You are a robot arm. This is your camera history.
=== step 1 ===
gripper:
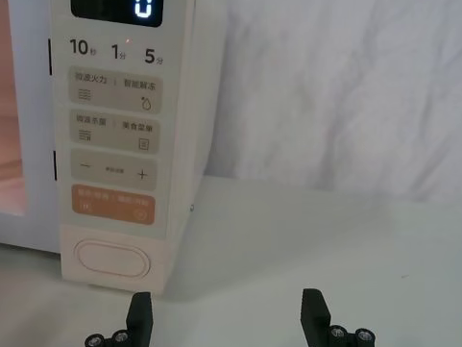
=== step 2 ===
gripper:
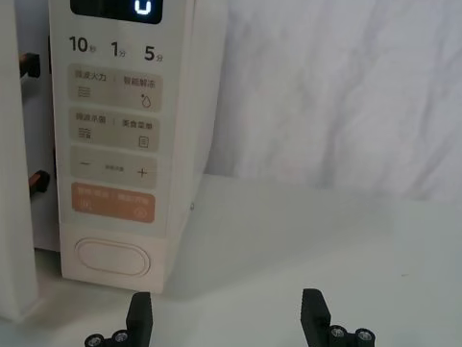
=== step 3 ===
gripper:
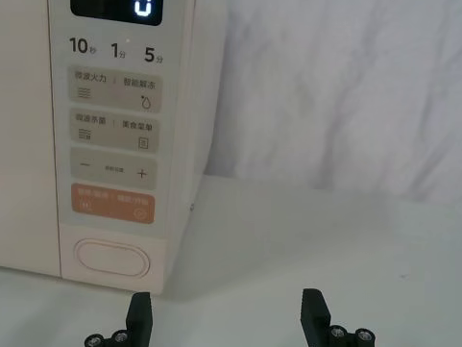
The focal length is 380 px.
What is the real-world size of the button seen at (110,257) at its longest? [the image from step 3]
approx. 5.7 centimetres
